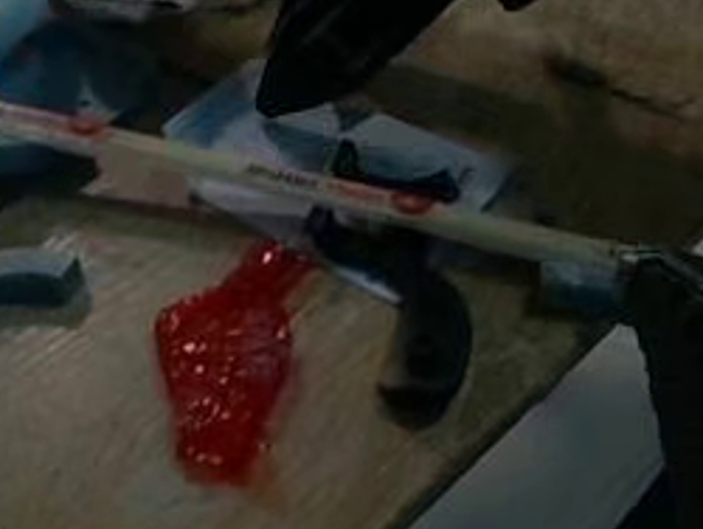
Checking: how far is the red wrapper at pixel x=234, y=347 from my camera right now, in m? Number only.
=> 0.272
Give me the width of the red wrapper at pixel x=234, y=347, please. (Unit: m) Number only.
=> 0.033
